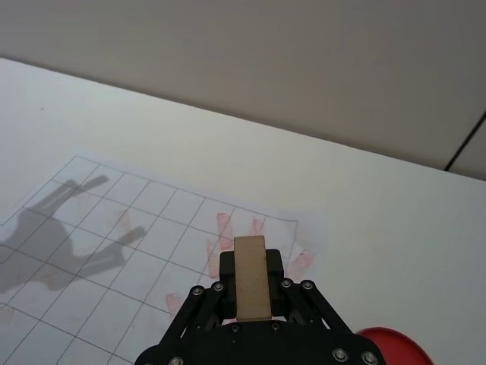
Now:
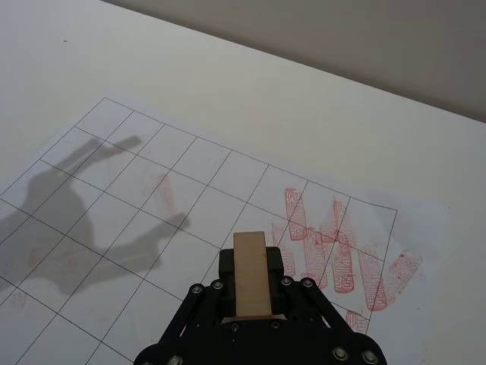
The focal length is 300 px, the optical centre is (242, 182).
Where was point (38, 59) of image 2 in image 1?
[20, 129]
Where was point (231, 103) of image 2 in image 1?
[175, 154]
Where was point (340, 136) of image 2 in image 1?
[256, 173]
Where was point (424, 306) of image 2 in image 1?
hidden
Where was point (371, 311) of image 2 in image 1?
hidden
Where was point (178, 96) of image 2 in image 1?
[135, 151]
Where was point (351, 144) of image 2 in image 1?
[264, 178]
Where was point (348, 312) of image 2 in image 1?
hidden
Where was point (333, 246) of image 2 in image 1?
hidden
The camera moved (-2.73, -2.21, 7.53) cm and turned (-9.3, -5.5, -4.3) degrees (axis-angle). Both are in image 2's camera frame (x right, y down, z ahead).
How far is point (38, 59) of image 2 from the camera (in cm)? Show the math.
In image 1: (20, 129)
Lens distortion: small
Corrected for the turn = (20, 129) rotated by (9.3, 5.5, 4.3) degrees = (59, 67)
Parallax in x = 59 - 38 = 21 px
Pixels from centre = 59 - 242 = -183 px
Depth = (focal length * move right - pixels from centre * move ahead) / parallax = (300 * (-2.73) - (-183) * 7.53) / 21 = (-819 - (-1377.99)) / 21 = 558.99 / 21 = 26.6 cm
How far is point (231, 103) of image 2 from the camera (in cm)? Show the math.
In image 1: (175, 154)
Lens distortion: small
Corrected for the turn = (175, 154) rotated by (9.3, 5.5, 4.3) degrees = (207, 101)
Parallax in x = 207 - 231 = -24 px
Pixels from centre = 207 - 242 = -35 px
Depth = (focal length * move right - pixels from centre * move ahead) / parallax = (300 * (-2.73) - (-35) * 7.53) / (-24) = (-819 - (-263.55)) / (-24) = -555.45 / (-24) = 23.1 cm
